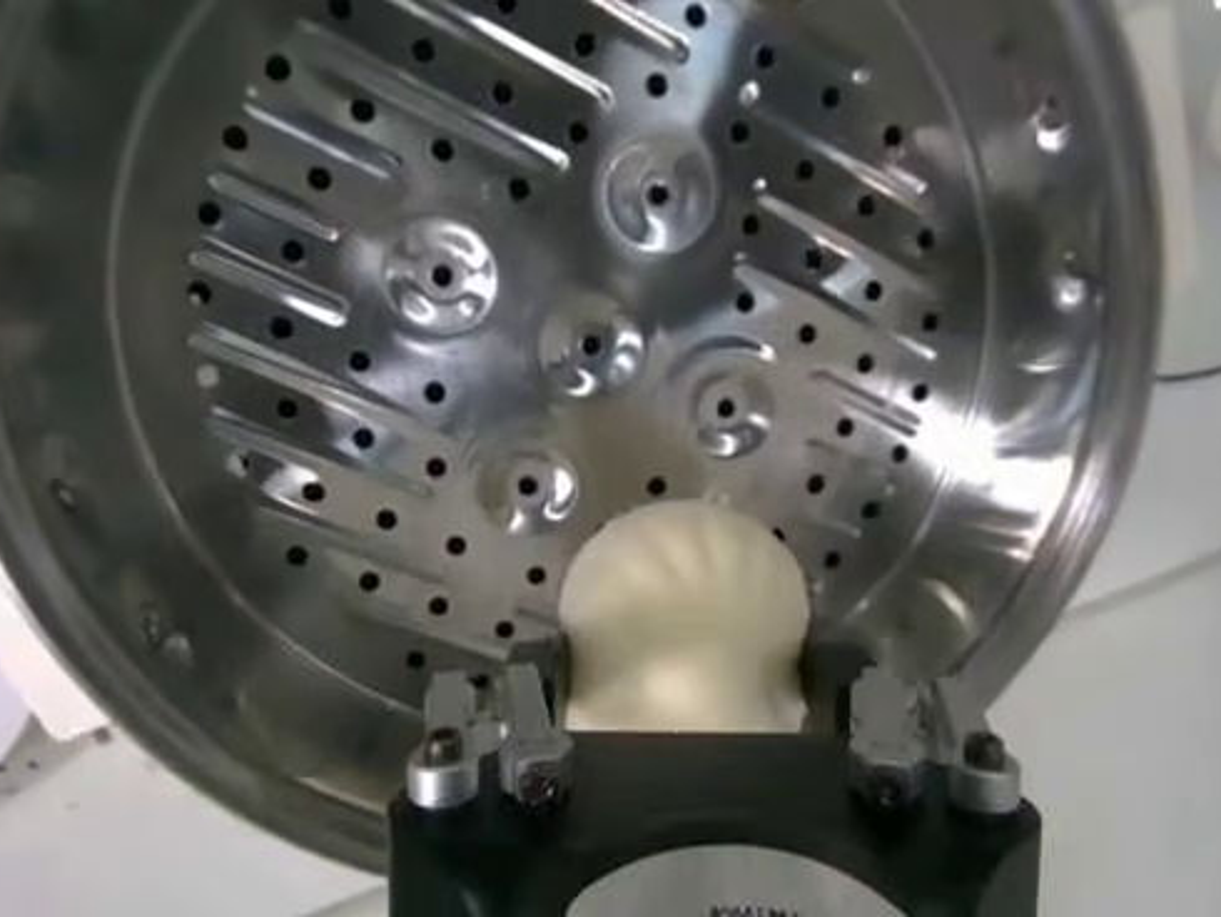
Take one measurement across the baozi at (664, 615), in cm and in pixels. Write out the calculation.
True size ≈ 7.0 cm
Edges: (561, 615), (808, 615)
Apparent size = 808 - 561 = 247 px
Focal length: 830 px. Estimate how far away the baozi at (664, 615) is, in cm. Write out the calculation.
Distance from the camera = focal length * true size / apparent size = 830 * 7.0 / 247 = 23.5 cm
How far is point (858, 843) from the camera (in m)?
0.14
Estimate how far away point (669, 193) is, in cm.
25.9
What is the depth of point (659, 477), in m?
0.29
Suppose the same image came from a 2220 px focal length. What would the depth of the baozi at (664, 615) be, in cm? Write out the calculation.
Distance from the camera = focal length * true size / apparent size = 2220 * 7.0 / 247 = 62.9 cm
